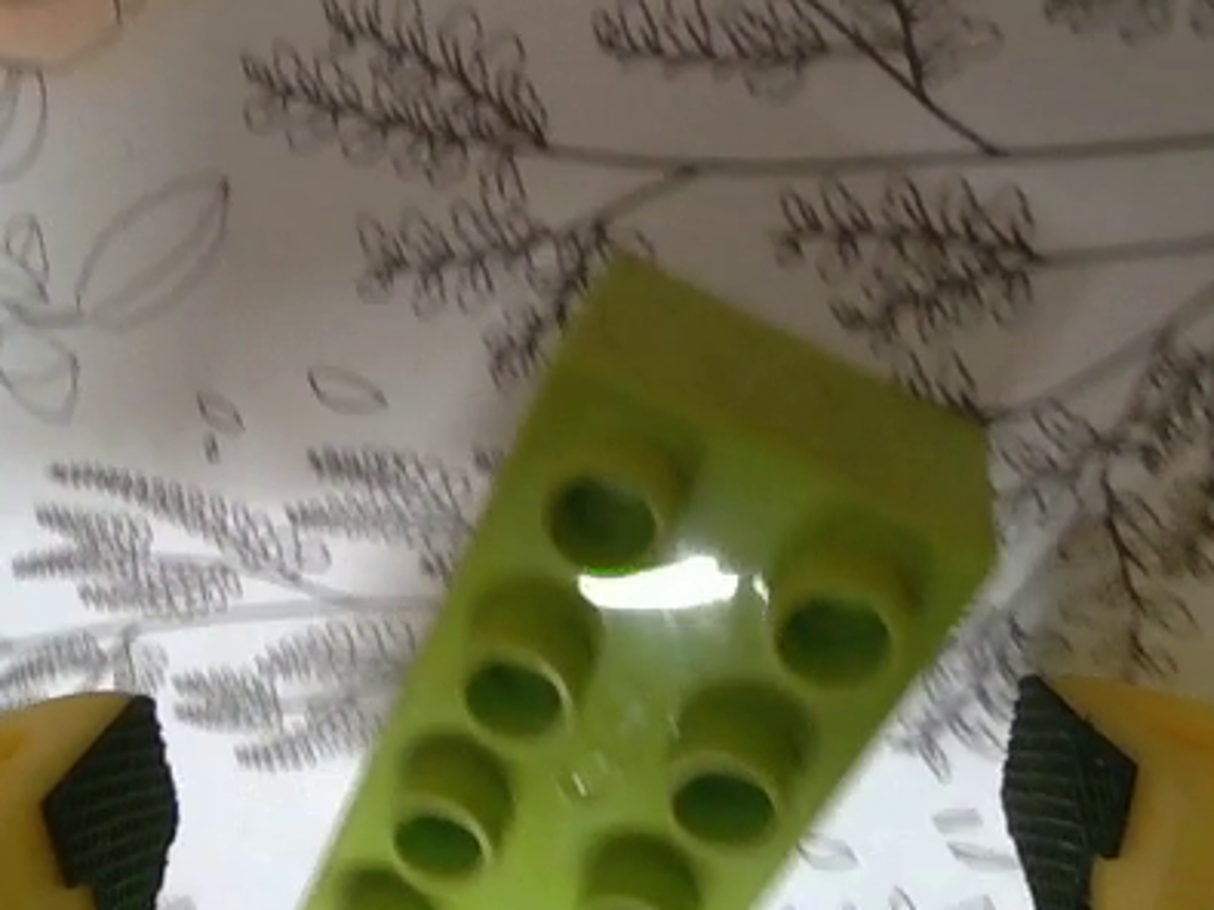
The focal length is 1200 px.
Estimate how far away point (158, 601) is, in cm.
11.9
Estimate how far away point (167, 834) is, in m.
0.09
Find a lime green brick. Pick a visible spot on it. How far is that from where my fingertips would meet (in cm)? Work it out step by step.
Where the fingertips would meet: at (589, 736), depth ≈ 9.3 cm
Lime green brick: at (674, 711), depth ≈ 8.3 cm
Ahead = object depth − fingertip depth = 8.3 − 9.3 = -1.0 cm
Right of the fingertips ≈ 0.6 cm
Down from the fingertips ≈ -0.6 cm
Distance = √(ahead² + right² + down²) = √((-1.0)² + 0.6² + (-0.6)²) = 1.3 cm
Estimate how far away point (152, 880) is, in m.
0.09
